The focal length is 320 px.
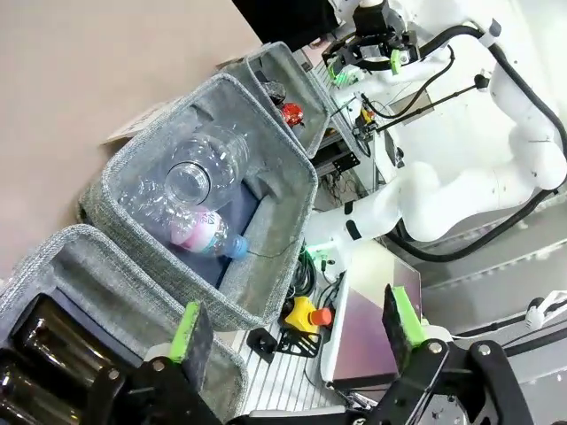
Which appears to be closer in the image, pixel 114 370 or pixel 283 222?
pixel 114 370

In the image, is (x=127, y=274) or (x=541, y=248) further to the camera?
(x=541, y=248)

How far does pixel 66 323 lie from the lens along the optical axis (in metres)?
0.199

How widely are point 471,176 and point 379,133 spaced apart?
177.7cm

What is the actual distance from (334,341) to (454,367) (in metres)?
0.740

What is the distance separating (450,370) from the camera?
0.091m

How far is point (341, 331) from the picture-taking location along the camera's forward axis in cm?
80.8

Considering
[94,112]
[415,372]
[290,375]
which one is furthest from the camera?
[290,375]

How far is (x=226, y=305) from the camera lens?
28.4 cm

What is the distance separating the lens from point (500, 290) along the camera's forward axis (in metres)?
2.482

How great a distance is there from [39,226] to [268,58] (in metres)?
0.647

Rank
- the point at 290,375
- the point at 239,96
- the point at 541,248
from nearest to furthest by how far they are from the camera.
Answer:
the point at 239,96 → the point at 290,375 → the point at 541,248

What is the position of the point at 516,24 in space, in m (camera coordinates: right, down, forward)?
(2.246, -1.875, 2.097)

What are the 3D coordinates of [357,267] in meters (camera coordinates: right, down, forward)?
(0.234, 0.161, 1.005)

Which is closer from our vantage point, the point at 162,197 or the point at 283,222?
the point at 162,197

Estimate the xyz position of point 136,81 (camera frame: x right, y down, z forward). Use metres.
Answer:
(-0.210, -0.195, 0.396)

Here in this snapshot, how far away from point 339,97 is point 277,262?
157.8 cm

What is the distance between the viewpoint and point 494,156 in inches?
119.50

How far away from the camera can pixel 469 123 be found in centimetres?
293.0

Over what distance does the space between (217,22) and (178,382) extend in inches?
29.62

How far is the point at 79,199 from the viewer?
28.2cm

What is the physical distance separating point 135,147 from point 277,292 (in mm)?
216

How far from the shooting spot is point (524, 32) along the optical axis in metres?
2.101
